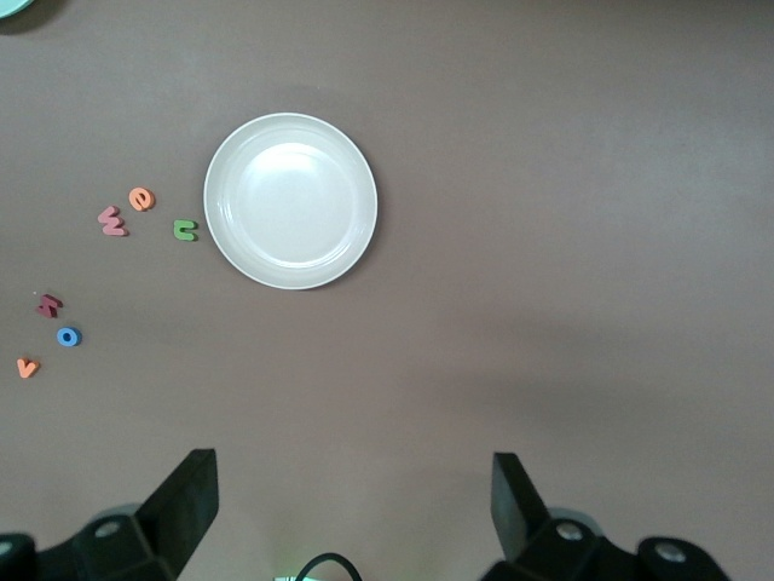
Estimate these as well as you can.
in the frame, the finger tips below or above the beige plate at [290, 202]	below
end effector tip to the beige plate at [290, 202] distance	0.436 metres
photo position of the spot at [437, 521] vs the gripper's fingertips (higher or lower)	lower
